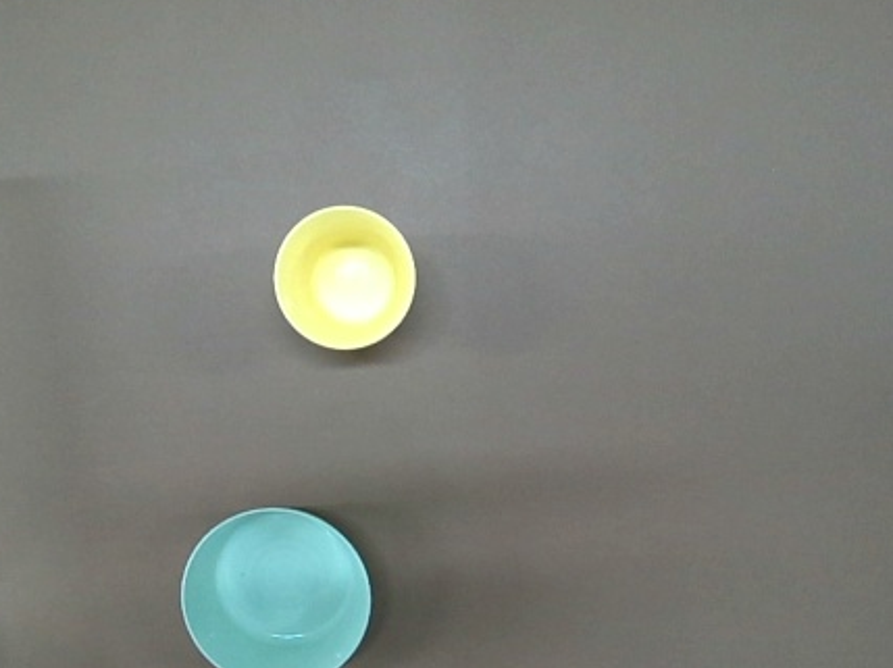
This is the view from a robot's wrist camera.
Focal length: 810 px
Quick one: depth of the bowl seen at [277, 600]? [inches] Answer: Depth: 21.7 in.
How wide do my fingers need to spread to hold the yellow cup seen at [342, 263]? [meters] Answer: The yellow cup seen at [342, 263]: about 0.081 m.
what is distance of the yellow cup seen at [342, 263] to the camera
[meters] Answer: The yellow cup seen at [342, 263] sits about 0.494 m away.
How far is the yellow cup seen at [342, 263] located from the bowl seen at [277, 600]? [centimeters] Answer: That's roughly 22.9 cm.
